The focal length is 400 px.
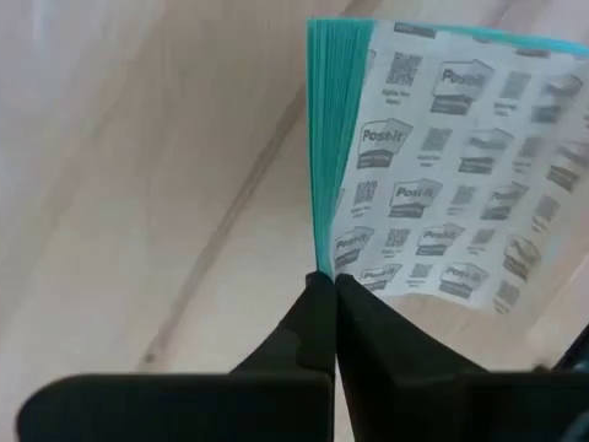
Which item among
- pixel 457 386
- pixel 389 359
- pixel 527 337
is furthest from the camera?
pixel 527 337

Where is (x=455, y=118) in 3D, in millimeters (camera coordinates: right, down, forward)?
(60, -38, 147)

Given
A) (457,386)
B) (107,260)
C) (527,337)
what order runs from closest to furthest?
(457,386) → (107,260) → (527,337)

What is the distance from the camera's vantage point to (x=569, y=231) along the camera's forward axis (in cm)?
20.1

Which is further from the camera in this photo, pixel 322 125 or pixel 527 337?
pixel 527 337

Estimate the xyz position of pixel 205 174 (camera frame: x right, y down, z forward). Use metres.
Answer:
(-0.030, -0.015, 0.134)

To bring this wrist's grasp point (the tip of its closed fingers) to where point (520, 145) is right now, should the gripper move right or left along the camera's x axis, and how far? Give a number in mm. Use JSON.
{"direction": "right", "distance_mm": 85}

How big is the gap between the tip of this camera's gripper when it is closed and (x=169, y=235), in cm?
6.3

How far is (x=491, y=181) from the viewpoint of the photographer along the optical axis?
16.5 cm

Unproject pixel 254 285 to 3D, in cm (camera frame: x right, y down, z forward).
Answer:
(-1.6, 2.5, 15.5)

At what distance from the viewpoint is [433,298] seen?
0.187m

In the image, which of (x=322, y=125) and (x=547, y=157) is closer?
(x=322, y=125)

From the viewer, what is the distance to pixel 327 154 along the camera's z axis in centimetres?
10.8

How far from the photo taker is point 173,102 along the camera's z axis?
4.86 inches

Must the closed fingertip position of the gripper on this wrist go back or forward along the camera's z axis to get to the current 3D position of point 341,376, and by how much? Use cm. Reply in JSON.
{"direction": "back", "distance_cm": 1.9}

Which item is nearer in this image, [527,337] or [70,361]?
[70,361]

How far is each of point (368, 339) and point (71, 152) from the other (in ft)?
0.338

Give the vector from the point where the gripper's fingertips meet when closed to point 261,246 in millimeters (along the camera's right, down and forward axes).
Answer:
(-24, -11, 41)

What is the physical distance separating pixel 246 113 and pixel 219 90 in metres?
0.011

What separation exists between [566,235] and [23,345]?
0.244 meters

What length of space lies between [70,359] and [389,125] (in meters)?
0.140

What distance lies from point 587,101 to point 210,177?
16.8 centimetres

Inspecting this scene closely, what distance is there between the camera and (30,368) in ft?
0.455

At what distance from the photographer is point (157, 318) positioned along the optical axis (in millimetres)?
147

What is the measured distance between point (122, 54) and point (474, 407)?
0.122 metres

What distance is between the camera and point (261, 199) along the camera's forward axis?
14.3cm

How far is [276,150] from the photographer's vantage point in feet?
0.455
